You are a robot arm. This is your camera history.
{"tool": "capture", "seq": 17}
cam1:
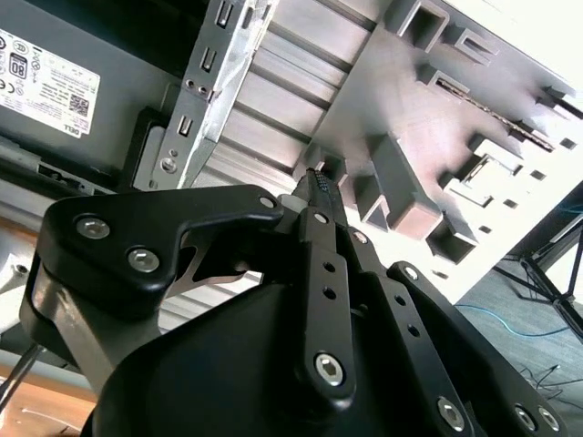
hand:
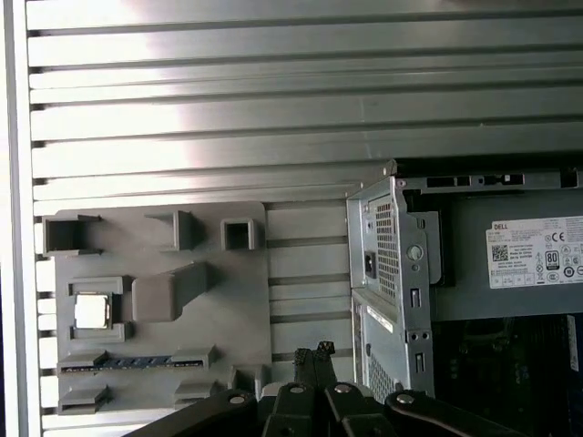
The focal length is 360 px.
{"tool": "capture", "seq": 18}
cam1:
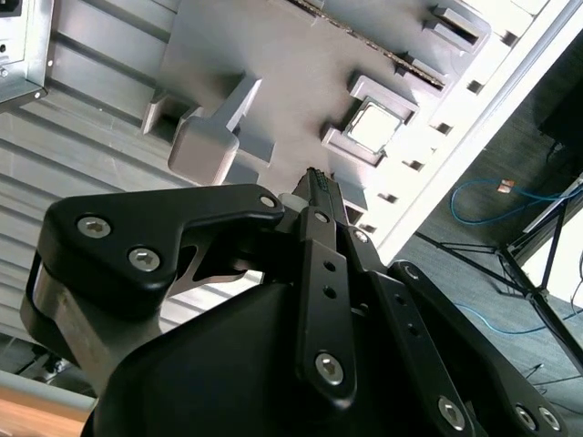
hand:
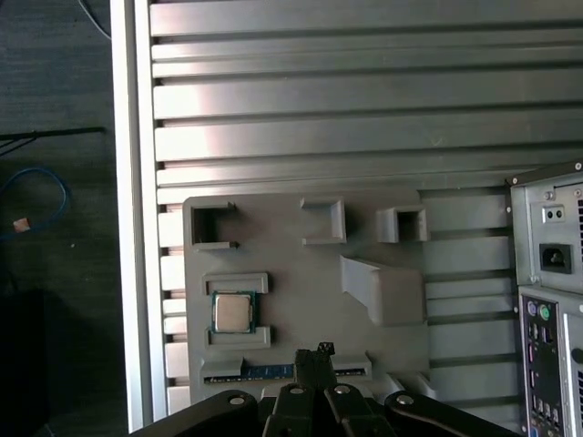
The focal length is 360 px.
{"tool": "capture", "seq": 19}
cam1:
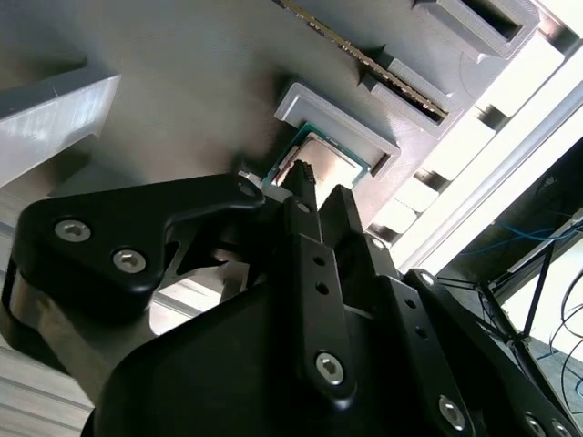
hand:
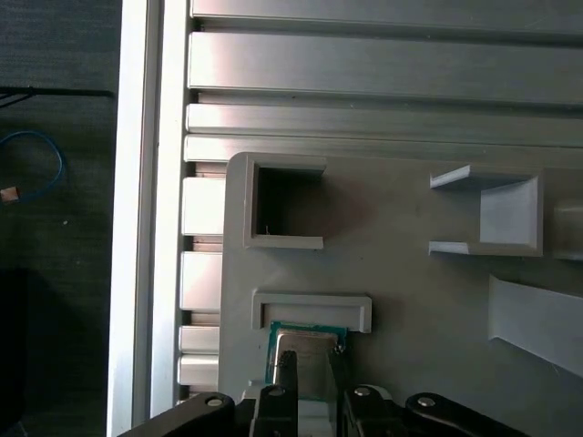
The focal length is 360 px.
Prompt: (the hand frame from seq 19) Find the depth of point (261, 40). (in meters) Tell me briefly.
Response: The camera depth at point (261, 40) is 0.20 meters.

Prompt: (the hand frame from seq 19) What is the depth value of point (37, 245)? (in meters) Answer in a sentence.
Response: From where the picture was taken, point (37, 245) is about 1.04 meters away.

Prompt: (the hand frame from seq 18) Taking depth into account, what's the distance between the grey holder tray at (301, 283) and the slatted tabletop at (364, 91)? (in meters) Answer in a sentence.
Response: In the real scene, the grey holder tray at (301, 283) and the slatted tabletop at (364, 91) are separated by 0.19 meters, point to point.

